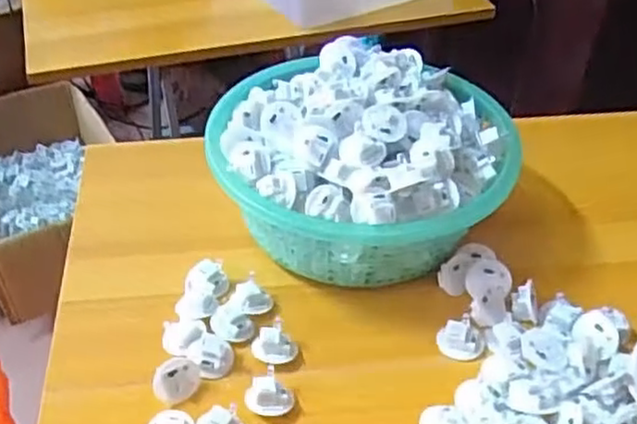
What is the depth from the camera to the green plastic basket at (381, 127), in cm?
55.9
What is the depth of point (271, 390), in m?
0.457
